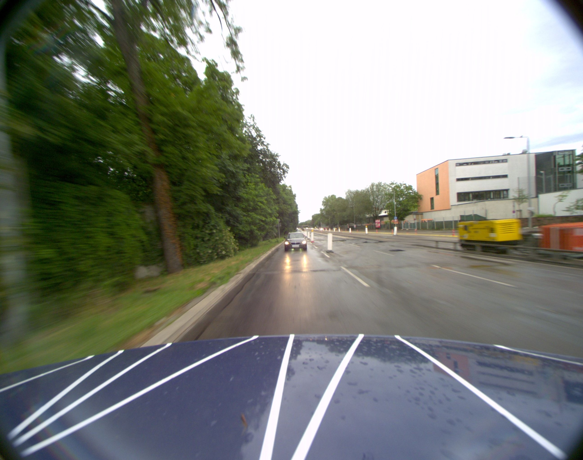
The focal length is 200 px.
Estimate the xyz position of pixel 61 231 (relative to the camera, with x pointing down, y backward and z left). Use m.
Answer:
(-0.04, -6.22, 7.03)

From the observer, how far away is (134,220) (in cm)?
888

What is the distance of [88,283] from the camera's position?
6.65 metres

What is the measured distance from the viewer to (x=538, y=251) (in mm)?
7635

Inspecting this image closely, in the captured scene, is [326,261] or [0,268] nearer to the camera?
[0,268]

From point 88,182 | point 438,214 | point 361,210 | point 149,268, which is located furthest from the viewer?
point 361,210

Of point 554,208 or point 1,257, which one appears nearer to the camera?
point 1,257

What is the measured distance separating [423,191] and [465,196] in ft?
34.2

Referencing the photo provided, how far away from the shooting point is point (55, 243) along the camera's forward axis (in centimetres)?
602

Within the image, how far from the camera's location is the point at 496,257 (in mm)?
9258

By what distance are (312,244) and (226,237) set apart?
30.7ft

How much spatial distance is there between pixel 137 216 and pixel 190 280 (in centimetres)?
588

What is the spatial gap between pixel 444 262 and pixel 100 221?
1340cm

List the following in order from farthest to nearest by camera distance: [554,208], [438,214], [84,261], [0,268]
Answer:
[438,214], [554,208], [84,261], [0,268]

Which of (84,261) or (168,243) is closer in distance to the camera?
(84,261)

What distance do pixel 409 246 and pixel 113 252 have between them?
56.7 feet

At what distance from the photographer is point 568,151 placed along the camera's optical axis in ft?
124

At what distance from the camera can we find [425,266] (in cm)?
801

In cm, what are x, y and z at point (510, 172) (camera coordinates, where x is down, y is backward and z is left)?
(-1197, -4121, -4379)

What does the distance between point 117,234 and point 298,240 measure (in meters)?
11.5

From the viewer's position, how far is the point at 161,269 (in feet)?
37.2

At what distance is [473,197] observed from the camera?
41.8 metres

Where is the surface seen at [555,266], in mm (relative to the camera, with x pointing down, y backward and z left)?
(1184, -7010, -9013)
